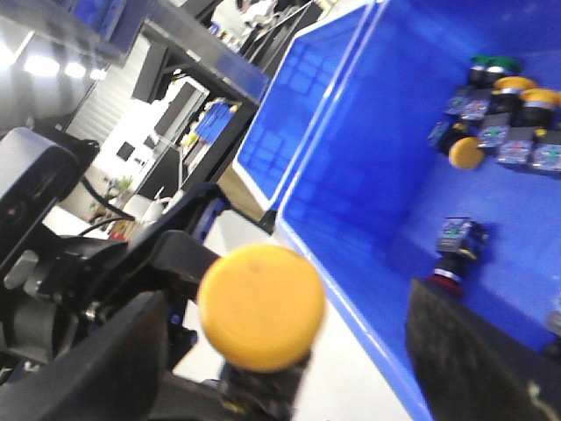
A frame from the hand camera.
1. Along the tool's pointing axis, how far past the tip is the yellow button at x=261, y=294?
0.6 cm
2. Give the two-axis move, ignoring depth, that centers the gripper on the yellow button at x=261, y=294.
0.7 cm to the left; 0.4 cm up
